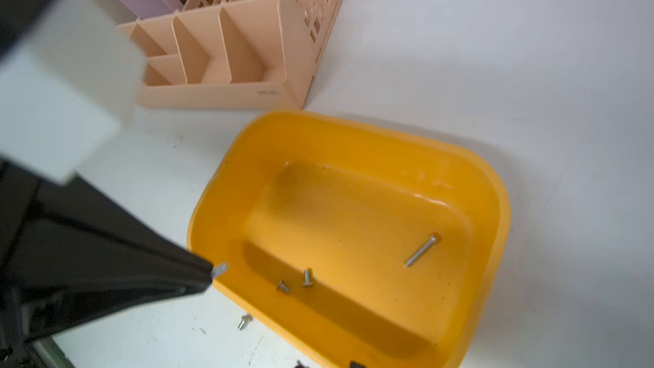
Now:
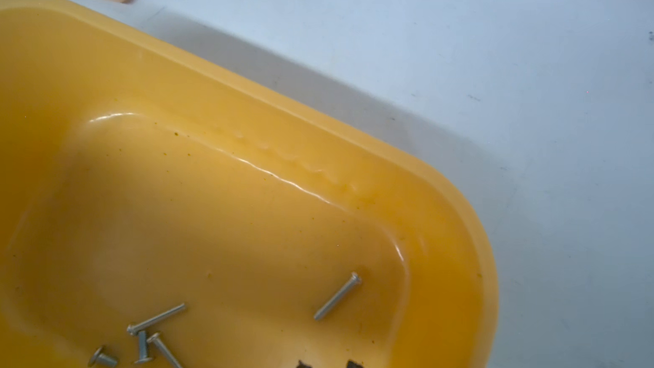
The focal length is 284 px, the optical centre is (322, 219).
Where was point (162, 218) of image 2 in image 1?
[315, 211]
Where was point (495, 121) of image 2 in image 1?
[539, 133]
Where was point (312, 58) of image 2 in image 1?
[402, 117]
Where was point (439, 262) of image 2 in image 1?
[490, 219]
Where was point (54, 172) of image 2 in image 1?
[264, 192]
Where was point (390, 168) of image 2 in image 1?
[443, 156]
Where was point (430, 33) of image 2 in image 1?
[482, 88]
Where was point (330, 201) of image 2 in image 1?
[415, 195]
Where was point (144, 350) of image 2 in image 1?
[308, 278]
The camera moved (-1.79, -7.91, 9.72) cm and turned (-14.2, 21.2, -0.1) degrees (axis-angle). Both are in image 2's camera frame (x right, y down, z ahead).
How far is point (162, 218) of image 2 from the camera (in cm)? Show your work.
Match in image 1: (315, 211)
Lens distortion: small
Without the rotation = (315, 211) rotated by (14.2, -21.2, 0.1) degrees = (201, 134)
Shift in y = 134 - 218 = -84 px
Pixels from centre = 134 - 219 = -85 px
Depth = (focal length * move down - pixels from centre * move ahead) / shift = (284 * (-7.91) - (-85) * 9.72) / (-84) = (-2246.44 - (-826.2)) / (-84) = -1420.24 / (-84) = 16.9 cm
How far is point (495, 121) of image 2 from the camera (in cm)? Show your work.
Match in image 1: (539, 133)
Lens distortion: small
Without the rotation = (539, 133) rotated by (14.2, -21.2, 0.1) degrees = (417, 73)
Shift in x = 417 - 495 = -78 px
Pixels from centre = 417 - 322 = 95 px
Depth = (focal length * move right - pixels from centre * move ahead) / shift = (284 * (-1.79) - 95 * 9.72) / (-78) = (-508.36 - 923.4) / (-78) = -1431.76 / (-78) = 18.4 cm
